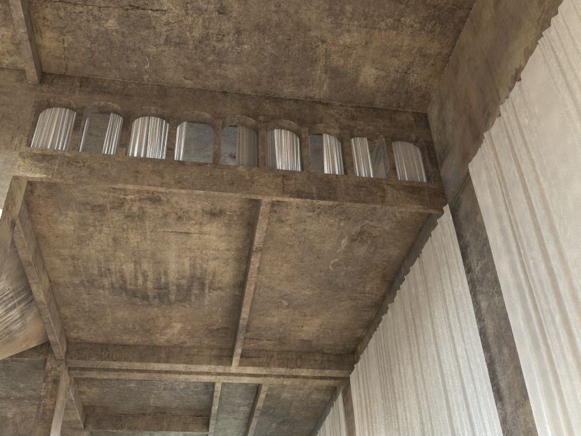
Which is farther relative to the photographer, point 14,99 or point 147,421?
point 147,421

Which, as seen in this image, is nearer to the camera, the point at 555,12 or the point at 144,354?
the point at 555,12

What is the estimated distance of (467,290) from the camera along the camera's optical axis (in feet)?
34.0

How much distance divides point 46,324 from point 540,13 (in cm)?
1243

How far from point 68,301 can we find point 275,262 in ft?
17.6

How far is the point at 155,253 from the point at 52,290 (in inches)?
120

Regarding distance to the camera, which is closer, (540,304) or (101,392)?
(540,304)

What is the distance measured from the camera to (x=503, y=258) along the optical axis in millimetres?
9233

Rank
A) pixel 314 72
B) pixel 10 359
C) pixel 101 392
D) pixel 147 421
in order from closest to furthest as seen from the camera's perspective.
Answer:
pixel 314 72 → pixel 10 359 → pixel 101 392 → pixel 147 421

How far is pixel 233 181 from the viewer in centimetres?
1147

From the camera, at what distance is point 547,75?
28.2 ft

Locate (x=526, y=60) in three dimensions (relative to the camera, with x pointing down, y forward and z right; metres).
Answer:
(-2.35, 9.55, 3.57)

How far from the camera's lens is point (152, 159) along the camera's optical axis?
37.7 feet

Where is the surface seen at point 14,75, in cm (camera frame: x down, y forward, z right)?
(-275, 1231, -538)

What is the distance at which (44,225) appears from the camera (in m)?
12.7

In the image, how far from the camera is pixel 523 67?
961cm

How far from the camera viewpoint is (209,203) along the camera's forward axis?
40.5 ft

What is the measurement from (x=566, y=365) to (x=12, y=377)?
49.6ft

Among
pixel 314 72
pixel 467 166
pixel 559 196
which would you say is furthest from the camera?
pixel 314 72

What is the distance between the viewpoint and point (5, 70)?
1235cm

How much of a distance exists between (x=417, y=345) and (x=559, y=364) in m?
4.96

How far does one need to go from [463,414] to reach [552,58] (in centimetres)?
564

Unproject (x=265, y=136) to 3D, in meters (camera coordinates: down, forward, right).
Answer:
(-1.59, 12.36, -0.50)
